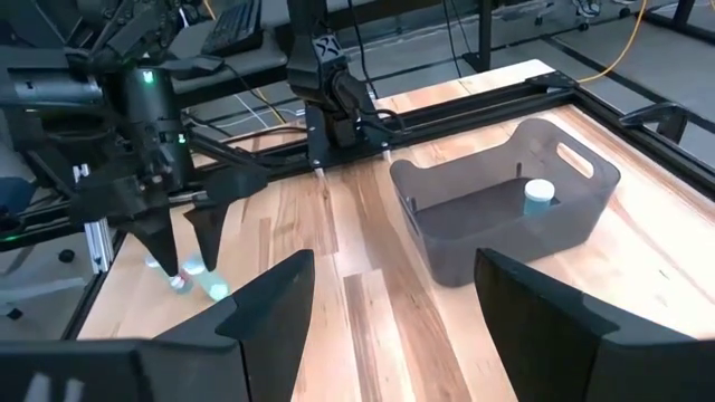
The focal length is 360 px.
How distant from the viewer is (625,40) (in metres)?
2.51

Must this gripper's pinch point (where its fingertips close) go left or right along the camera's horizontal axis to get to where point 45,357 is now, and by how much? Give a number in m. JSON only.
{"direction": "left", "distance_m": 0.042}

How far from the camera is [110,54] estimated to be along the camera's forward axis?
279mm

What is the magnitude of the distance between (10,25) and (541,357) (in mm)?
584

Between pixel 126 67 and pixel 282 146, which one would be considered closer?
pixel 126 67

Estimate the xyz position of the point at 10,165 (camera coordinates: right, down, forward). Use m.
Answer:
(-2.073, -0.202, 2.087)

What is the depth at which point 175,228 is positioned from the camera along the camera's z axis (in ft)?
1.71

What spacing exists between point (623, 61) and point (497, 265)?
2.87m

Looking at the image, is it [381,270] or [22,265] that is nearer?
[381,270]

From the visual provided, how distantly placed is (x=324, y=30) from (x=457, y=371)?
423mm

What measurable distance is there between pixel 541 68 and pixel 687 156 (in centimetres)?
31.8

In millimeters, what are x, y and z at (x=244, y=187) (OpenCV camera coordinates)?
(-109, -12, 321)

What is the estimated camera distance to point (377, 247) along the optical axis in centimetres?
42.3

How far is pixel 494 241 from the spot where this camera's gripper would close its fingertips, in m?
0.24

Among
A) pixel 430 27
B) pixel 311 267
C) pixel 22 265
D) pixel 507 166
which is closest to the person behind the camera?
pixel 311 267

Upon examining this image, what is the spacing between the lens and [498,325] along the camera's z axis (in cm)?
9.0

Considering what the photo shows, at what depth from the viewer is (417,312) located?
13.85 inches

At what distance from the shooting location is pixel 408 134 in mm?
567

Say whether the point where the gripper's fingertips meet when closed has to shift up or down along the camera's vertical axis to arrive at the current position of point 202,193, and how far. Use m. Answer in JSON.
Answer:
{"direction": "up", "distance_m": 0.025}

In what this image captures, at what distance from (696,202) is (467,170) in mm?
240

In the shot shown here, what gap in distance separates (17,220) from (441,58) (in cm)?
272.7

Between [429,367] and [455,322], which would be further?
[455,322]

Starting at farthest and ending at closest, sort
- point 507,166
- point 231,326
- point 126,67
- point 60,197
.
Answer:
1. point 60,197
2. point 507,166
3. point 126,67
4. point 231,326

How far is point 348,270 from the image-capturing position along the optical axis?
40.6 centimetres

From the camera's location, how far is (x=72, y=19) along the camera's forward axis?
30.3cm

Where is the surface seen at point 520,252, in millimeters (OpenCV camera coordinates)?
(148, 50, 347)

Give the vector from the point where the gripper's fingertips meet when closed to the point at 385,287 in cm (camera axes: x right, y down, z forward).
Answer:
(1.0, 7.3, 27.0)
